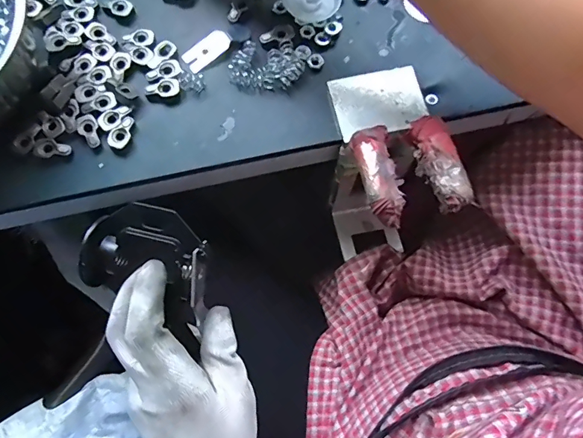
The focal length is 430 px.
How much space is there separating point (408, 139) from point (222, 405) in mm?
237

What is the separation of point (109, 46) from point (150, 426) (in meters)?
0.309

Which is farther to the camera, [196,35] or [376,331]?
[376,331]

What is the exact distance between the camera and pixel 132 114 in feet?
1.149

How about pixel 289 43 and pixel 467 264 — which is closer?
pixel 289 43

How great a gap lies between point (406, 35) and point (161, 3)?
223 millimetres

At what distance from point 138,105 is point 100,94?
3.2cm

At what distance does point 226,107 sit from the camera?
0.362 metres

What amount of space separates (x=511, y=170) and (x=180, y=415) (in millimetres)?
382

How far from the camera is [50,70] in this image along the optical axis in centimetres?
34.7

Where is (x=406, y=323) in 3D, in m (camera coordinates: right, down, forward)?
(0.113, 0.104, 0.433)

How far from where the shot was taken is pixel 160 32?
37.9cm

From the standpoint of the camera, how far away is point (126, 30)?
0.374 m

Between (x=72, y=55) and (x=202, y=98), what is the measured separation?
118mm

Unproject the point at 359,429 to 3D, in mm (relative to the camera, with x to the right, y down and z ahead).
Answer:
(55, 174, 354)

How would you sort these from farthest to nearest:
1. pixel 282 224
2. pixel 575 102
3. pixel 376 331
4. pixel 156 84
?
pixel 282 224
pixel 376 331
pixel 156 84
pixel 575 102

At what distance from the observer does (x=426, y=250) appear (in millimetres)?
457

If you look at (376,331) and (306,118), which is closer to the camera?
(306,118)

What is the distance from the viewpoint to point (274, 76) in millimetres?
360

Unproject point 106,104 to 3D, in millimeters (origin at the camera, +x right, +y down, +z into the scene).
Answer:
(-156, -95, 346)

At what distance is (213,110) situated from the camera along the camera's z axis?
1.178 ft

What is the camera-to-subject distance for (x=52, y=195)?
330 mm

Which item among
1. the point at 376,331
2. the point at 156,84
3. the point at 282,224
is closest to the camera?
the point at 156,84
